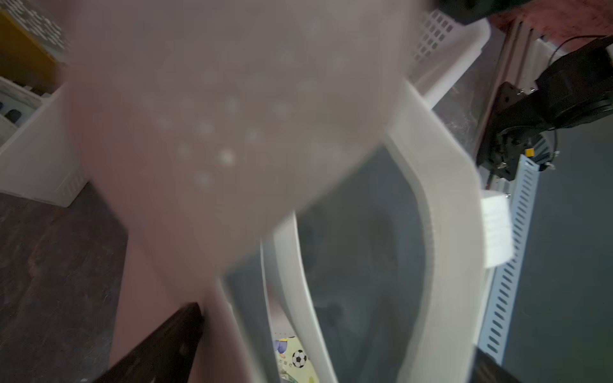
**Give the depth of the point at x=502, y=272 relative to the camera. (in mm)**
337 mm.

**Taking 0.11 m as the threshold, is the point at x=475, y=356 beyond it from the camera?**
Nope.

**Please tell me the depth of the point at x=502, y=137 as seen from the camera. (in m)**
0.388 m.

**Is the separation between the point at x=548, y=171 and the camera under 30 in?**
Yep.

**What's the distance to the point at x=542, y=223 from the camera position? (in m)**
0.376 m.

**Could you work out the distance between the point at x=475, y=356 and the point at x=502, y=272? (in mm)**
389 mm.

